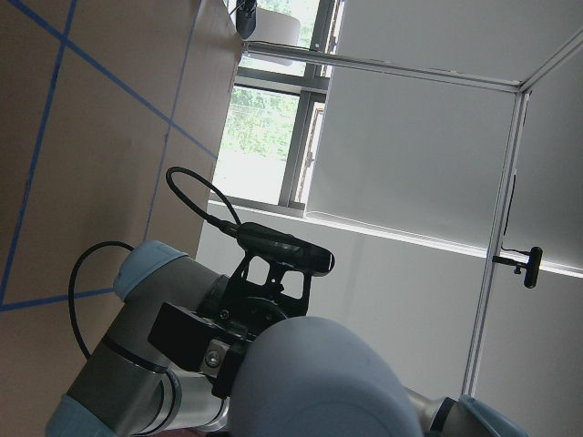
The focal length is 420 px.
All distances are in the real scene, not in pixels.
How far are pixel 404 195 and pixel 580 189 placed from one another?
3.178ft

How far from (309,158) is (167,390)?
240.4 cm

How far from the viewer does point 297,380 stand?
0.194m

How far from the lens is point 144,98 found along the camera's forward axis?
2.844 feet

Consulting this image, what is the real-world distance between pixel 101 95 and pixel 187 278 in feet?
1.446

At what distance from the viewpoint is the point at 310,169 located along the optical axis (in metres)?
2.776

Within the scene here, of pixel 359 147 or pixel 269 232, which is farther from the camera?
pixel 359 147

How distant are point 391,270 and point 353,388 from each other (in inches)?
91.53

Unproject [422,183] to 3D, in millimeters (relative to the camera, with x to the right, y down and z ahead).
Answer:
(764, -216, 2472)

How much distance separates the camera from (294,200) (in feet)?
9.123

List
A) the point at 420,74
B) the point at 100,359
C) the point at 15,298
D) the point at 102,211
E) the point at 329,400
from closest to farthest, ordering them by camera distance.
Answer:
the point at 329,400
the point at 100,359
the point at 15,298
the point at 102,211
the point at 420,74

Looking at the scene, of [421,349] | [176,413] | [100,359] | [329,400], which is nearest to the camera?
[329,400]

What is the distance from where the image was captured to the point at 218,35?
1.182 metres

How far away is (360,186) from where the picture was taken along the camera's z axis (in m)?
2.527

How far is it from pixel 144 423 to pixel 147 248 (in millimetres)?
185

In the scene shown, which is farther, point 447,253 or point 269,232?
point 447,253

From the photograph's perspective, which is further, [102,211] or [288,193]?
[288,193]

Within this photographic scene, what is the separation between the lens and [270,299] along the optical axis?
37.6 centimetres

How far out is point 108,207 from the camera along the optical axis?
32.28 inches

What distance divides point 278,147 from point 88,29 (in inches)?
86.35

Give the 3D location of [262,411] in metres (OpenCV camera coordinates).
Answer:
(-0.013, 0.085, 0.189)

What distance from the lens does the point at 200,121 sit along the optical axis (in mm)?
1193

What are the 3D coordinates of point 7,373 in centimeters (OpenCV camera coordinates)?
(-43.0, 23.3, 63.6)
